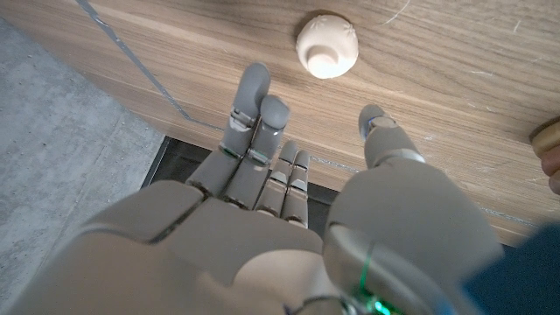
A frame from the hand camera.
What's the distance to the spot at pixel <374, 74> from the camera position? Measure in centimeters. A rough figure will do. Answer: 19 centimeters.
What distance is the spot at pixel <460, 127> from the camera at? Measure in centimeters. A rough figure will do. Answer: 21 centimeters.
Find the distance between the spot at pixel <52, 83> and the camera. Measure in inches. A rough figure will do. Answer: 15 inches.
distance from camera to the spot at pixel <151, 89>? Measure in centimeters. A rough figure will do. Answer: 37 centimeters.
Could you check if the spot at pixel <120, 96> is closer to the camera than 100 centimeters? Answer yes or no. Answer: Yes.
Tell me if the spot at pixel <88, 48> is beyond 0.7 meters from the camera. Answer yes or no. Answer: No.
